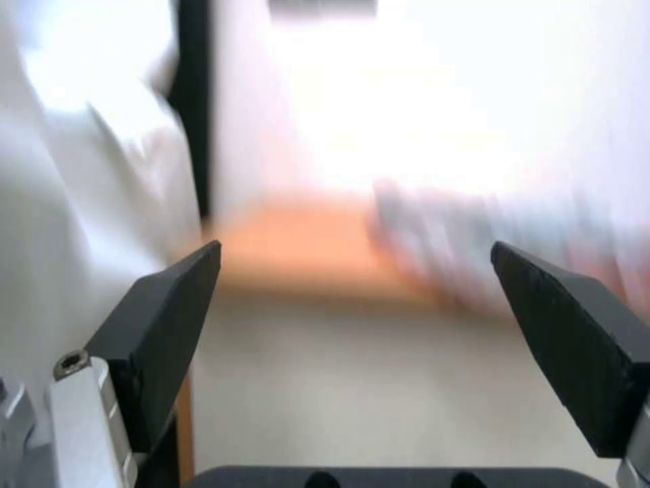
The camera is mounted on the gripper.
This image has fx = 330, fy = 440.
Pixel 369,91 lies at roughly 21.2 in from the camera.
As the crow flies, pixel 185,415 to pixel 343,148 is 15.3 in.
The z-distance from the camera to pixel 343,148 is 21.8 in.
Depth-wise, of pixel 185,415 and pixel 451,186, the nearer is pixel 185,415.
